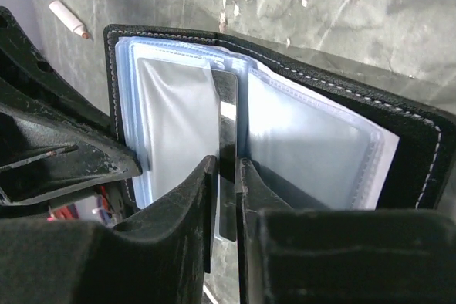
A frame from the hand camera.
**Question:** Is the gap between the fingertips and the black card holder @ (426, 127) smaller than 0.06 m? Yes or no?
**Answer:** no

